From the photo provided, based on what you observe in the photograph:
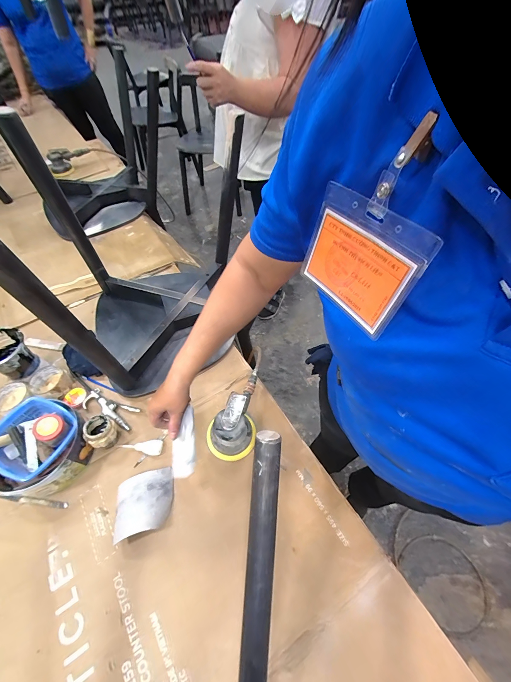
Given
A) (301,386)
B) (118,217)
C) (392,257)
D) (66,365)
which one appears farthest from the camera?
(301,386)

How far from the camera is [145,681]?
0.446 m

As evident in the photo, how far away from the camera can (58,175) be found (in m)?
1.364

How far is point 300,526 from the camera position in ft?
1.846

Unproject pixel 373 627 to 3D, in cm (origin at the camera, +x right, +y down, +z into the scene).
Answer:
(20.8, 50.2, 48.0)

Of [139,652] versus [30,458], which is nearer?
[139,652]

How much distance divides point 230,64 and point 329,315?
1.078m

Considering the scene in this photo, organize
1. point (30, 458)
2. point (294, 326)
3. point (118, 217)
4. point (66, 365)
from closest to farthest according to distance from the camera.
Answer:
point (30, 458) → point (66, 365) → point (118, 217) → point (294, 326)

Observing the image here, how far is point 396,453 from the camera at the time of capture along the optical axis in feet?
0.992

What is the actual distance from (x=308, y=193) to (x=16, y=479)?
740 millimetres

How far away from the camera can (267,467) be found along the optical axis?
0.386m

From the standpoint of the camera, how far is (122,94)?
1140mm

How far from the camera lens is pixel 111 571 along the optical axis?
1.708 ft

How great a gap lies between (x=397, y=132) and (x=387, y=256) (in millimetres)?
74

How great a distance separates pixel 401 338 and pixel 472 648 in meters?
1.379

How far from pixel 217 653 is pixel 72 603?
27.5 cm

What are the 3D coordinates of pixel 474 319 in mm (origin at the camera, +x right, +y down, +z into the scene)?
(142, -14, 177)

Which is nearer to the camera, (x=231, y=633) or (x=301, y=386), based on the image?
(x=231, y=633)

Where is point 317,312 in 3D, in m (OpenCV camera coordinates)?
(0.375, -0.174, 1.647)

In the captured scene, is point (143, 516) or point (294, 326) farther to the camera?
point (294, 326)

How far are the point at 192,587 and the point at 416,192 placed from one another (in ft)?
2.250

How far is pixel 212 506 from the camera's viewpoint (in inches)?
22.75

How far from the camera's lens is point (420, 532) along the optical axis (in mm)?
1076
